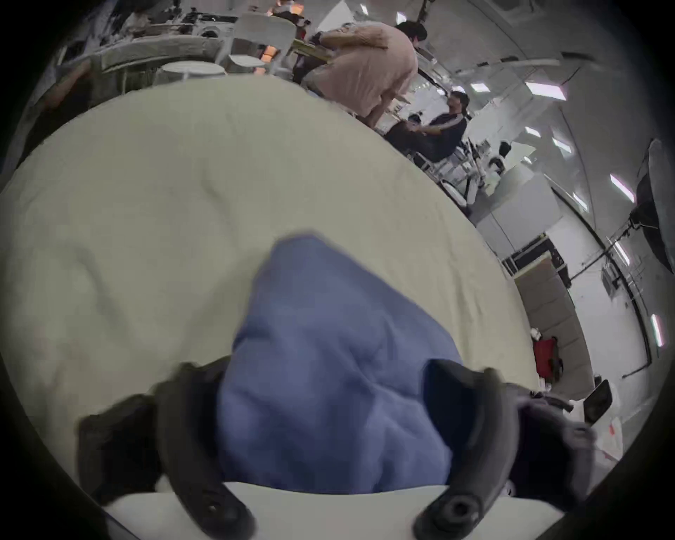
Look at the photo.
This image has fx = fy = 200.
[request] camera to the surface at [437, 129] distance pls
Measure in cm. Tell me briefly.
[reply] Estimated at 142.9 cm.
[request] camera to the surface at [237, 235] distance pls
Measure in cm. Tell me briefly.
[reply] Estimated at 15.1 cm.
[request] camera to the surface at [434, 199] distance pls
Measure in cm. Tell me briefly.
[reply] Estimated at 59.3 cm.
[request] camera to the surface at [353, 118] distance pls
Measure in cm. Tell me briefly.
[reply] Estimated at 66.3 cm.
